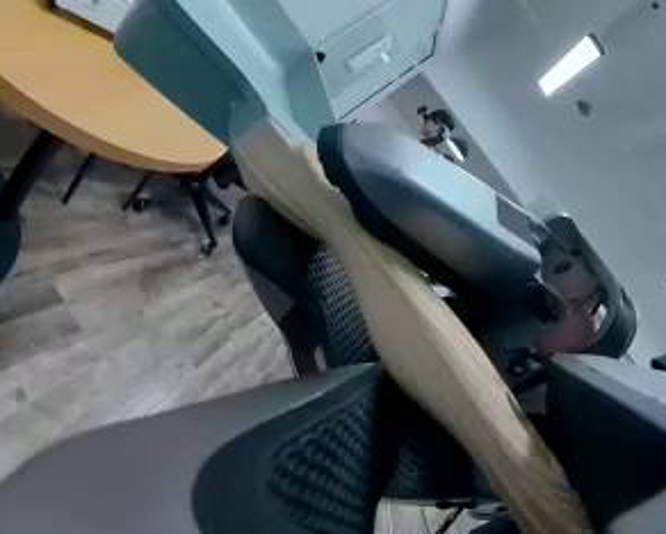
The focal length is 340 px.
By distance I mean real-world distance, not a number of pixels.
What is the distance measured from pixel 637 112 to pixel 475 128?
216.9 cm

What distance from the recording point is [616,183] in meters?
3.205

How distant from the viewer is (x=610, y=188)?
333.3cm

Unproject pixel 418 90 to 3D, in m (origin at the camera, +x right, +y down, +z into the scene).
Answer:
(1.004, -2.362, 4.163)

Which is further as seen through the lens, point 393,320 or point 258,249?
point 258,249

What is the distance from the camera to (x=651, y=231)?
321.2cm

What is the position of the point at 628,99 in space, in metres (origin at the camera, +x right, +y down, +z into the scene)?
(2.848, -1.671, 2.278)

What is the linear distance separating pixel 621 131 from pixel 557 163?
1.186 meters

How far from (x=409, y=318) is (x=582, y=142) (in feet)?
14.886

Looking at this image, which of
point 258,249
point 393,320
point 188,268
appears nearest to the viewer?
point 393,320

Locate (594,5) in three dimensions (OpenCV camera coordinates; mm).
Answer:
(2054, -2281, 1809)

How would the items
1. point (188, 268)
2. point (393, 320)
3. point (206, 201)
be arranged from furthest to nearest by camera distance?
point (206, 201), point (188, 268), point (393, 320)

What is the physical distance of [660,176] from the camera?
2.562 meters

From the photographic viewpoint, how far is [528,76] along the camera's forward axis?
3191 millimetres

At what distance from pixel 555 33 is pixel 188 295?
12.183ft

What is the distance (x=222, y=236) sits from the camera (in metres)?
2.072

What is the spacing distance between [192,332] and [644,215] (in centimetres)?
488.9

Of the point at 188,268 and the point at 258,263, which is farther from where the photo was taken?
the point at 188,268

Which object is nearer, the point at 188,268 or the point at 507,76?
the point at 188,268

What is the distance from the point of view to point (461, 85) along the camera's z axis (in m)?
3.981

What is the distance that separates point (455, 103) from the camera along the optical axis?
160.23 inches

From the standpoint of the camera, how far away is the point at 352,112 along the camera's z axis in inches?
168.71

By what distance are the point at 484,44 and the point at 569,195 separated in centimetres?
253.2
